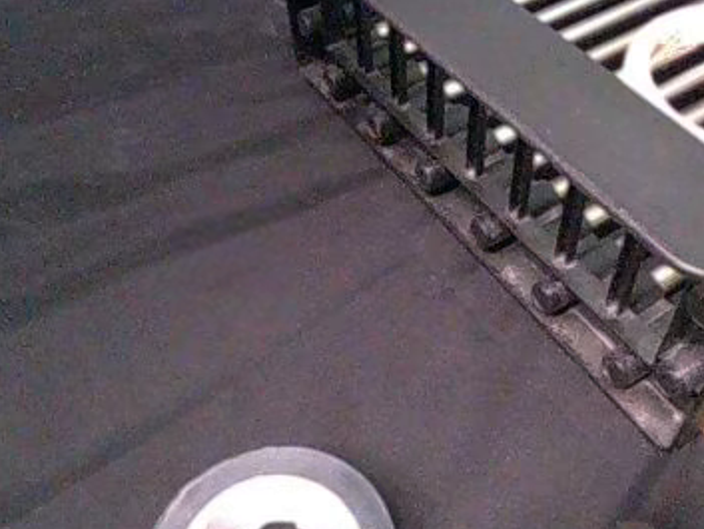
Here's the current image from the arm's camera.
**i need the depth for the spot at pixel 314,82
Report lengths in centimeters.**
32.7 cm.

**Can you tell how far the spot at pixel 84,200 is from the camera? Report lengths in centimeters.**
30.0 cm.

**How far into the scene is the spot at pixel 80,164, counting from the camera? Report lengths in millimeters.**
314 mm.

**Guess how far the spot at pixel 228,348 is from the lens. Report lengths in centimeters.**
25.1 cm.

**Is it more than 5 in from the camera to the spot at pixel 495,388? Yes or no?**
Yes.

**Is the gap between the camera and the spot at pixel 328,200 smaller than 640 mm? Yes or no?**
Yes.

